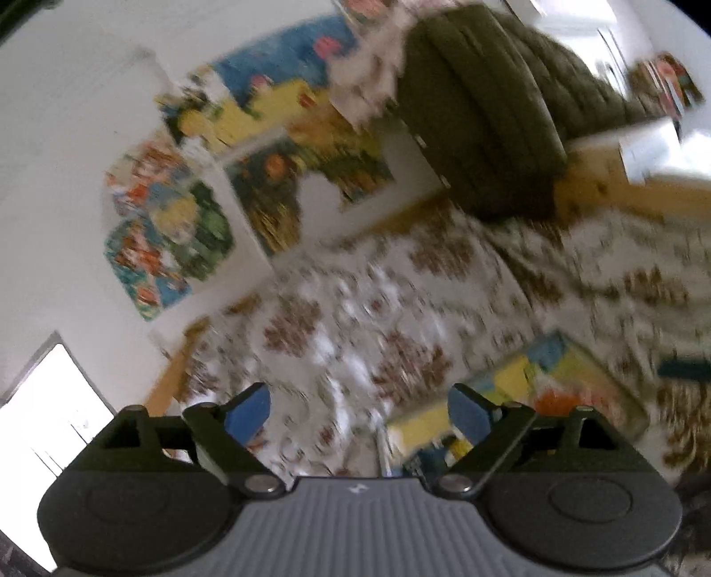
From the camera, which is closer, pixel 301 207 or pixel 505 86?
pixel 505 86

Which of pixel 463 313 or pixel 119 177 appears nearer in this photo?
pixel 463 313

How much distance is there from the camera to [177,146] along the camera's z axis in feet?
3.016

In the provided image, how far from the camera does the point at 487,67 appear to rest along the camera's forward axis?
0.560 m

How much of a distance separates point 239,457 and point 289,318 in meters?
0.701

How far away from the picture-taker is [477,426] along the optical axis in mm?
114

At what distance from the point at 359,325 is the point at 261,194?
25.16 inches

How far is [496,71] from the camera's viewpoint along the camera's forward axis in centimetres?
55.2

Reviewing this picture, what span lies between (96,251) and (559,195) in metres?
1.530

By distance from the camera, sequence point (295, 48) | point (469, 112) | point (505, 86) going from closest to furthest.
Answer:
point (505, 86) → point (469, 112) → point (295, 48)

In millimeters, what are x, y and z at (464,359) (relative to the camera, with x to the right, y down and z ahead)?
(194, 95, 585)

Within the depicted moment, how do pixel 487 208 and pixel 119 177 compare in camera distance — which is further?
pixel 119 177

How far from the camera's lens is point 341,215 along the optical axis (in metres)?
1.119

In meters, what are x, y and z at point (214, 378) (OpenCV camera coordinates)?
(-0.385, 0.187, 0.802)

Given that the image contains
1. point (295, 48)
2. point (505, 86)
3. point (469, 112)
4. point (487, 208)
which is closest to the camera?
point (505, 86)

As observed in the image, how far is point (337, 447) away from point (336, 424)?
4.7 cm

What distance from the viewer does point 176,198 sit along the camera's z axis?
0.979m

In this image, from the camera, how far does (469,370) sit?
0.556 m

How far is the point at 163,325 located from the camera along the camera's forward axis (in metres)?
1.106

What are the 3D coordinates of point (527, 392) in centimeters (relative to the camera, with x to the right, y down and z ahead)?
(25.7, 12.9, 44.8)

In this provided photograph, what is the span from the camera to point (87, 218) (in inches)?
35.80

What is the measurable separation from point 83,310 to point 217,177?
80.2 centimetres

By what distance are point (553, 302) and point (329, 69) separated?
1013 mm
